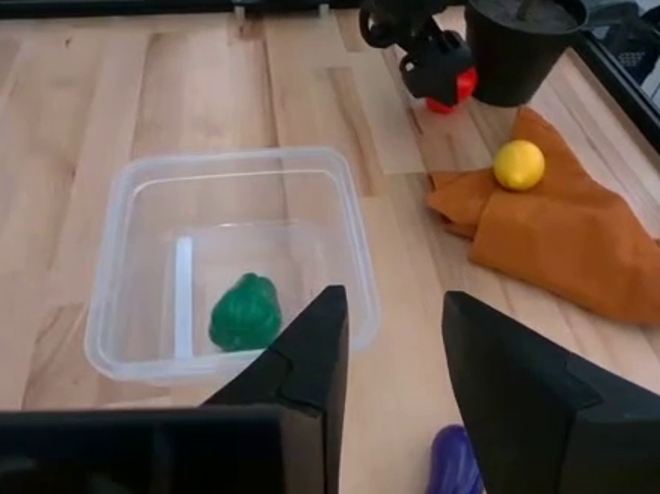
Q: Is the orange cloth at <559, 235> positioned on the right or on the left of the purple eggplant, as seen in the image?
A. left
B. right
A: B.
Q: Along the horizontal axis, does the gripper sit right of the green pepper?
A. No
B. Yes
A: B.
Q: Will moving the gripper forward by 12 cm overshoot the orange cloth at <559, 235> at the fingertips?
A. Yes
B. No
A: B.
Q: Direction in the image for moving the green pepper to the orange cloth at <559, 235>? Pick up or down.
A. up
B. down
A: A.
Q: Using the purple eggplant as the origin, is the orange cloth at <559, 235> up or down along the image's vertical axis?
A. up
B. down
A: A.
